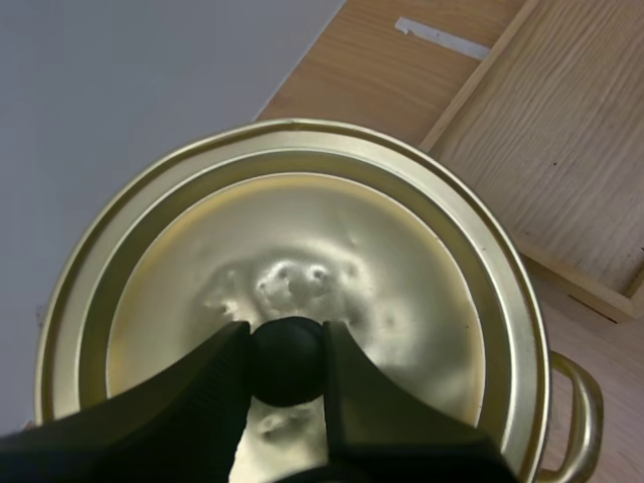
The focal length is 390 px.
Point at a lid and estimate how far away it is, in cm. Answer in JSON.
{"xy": [320, 220], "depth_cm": 14.4}
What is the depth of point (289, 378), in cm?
11.7
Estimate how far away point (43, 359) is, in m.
0.125
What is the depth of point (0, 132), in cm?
20.2
